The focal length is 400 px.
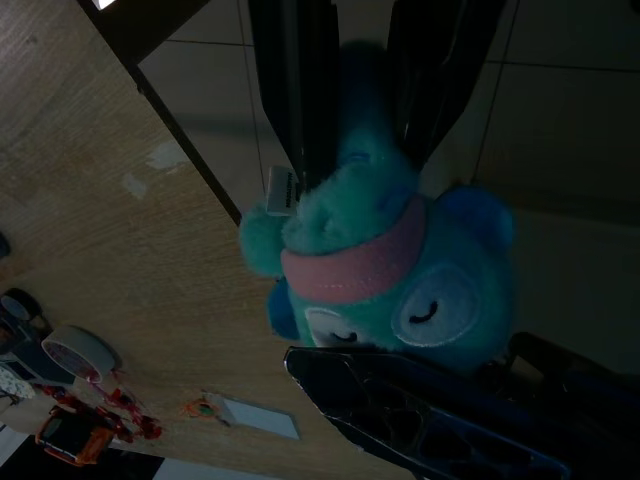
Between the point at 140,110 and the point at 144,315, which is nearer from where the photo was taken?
the point at 140,110

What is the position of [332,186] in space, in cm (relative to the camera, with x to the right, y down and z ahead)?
(0.2, -1.1, 7.3)

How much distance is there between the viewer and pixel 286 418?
1.432 feet

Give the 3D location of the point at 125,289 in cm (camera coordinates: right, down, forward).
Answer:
(-18.1, 4.2, 36.7)

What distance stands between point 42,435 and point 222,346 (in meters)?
0.515

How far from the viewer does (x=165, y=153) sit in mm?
238

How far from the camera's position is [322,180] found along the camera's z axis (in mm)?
77

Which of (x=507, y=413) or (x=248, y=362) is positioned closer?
(x=507, y=413)

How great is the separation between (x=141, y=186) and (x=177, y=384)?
303 millimetres

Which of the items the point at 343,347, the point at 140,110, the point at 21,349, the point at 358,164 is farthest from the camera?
the point at 21,349

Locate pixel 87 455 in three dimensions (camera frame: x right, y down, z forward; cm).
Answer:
(-39.0, 35.4, 65.7)

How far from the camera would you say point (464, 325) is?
0.086 metres

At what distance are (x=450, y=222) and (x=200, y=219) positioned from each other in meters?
0.215

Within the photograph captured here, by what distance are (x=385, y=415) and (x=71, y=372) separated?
0.560 meters

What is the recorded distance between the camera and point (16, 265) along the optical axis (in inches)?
16.39

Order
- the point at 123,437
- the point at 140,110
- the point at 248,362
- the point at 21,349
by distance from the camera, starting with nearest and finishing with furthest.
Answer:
the point at 140,110 → the point at 248,362 → the point at 21,349 → the point at 123,437

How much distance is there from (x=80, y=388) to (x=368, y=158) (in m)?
0.728

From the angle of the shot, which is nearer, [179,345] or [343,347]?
[343,347]

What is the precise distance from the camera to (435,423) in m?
0.082

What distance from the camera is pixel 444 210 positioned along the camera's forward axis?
82mm

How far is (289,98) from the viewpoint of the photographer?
70 millimetres

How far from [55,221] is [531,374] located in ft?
1.188

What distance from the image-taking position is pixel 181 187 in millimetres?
252
